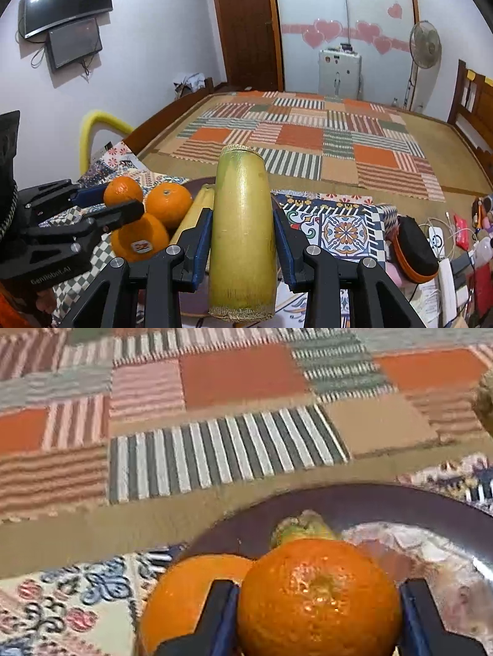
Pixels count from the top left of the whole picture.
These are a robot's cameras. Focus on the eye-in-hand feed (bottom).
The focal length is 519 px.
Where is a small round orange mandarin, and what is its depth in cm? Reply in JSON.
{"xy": [320, 617], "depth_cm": 9.9}
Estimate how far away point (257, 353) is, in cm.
83.1
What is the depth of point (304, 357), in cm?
82.5
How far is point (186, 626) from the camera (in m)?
0.166
